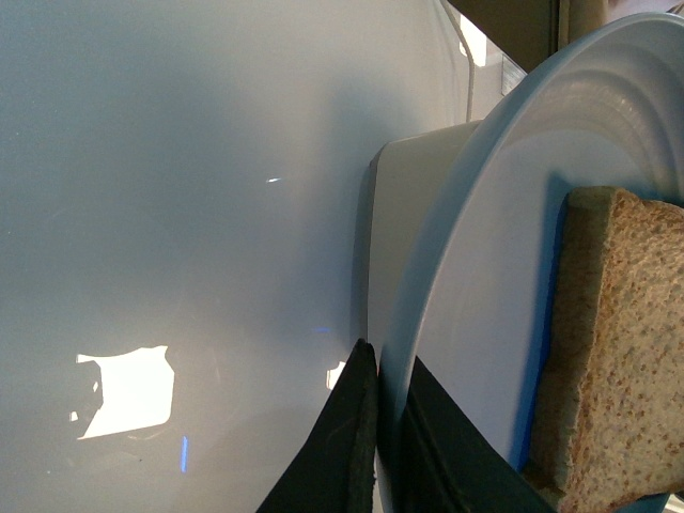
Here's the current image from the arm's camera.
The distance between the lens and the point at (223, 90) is 34.6 centimetres.
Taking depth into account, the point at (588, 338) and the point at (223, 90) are 31.8 centimetres apart.
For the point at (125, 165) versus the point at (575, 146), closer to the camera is the point at (575, 146).
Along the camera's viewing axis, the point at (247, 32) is 36.1 centimetres out.
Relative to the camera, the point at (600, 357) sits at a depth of 14.1 centimetres.
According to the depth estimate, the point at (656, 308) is 15.0 centimetres from the camera.
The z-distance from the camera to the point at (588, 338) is 14.0 centimetres.
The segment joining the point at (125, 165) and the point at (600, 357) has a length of 29.7 centimetres.
